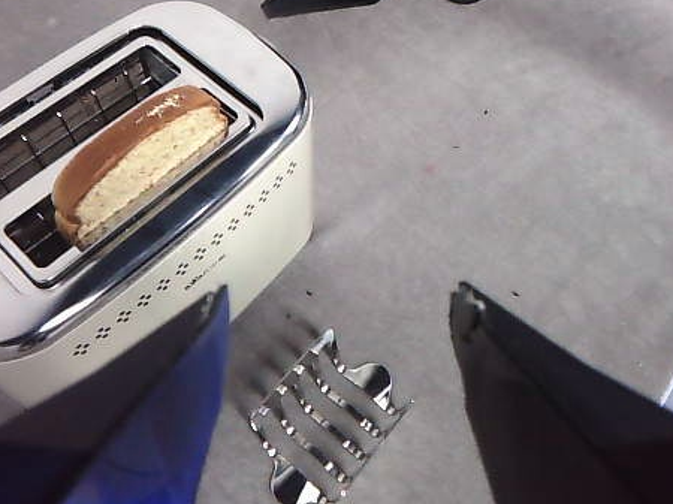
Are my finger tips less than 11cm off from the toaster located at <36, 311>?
nope
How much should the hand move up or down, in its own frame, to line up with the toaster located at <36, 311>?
down: 11.6cm
